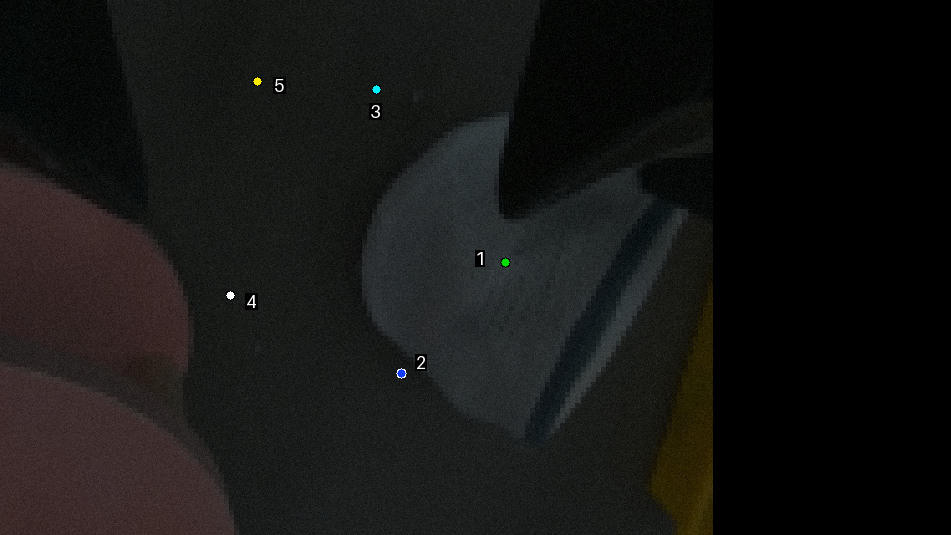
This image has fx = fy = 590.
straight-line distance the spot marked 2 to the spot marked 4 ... 14.5 cm
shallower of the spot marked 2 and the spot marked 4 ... the spot marked 4
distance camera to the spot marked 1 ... 30.0 cm
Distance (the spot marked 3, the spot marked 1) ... 12.7 cm
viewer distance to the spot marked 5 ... 32.1 cm
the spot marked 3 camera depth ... 34.6 cm
